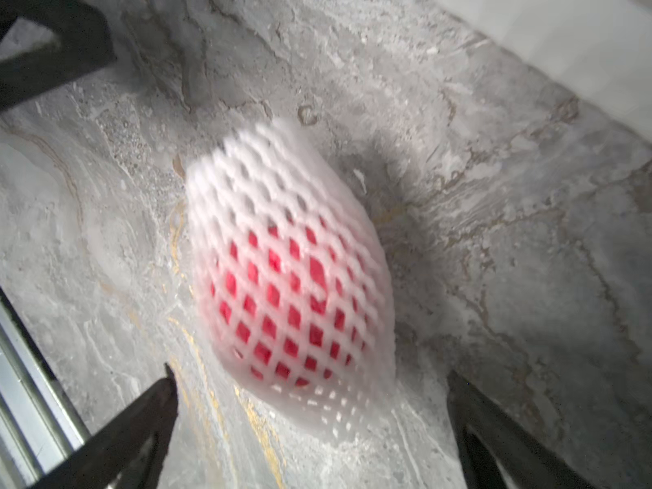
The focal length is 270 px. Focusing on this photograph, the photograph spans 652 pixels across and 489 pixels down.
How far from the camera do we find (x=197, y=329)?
0.562 ft

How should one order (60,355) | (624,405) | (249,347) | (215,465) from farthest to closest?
(60,355), (215,465), (624,405), (249,347)

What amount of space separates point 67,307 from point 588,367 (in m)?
0.315

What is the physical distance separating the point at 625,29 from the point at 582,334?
0.120m

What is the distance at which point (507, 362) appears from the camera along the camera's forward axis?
144mm

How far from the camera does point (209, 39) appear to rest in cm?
18.3

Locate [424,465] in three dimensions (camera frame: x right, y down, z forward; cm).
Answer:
(5.1, 10.7, 14.7)

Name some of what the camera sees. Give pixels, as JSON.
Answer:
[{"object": "white foam mesh net", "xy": [285, 220]}]

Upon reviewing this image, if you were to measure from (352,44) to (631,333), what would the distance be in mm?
203

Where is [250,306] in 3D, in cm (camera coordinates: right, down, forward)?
(-2.7, 2.0, 9.5)

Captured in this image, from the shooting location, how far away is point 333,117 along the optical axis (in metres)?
0.166

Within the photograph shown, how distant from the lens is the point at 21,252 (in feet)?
0.648

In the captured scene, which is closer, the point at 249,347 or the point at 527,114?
the point at 249,347

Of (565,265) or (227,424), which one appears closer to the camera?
(565,265)

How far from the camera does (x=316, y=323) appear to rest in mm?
96

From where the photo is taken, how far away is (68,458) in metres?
0.062

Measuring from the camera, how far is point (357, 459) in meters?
0.152

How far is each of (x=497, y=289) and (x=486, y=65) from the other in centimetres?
11.4
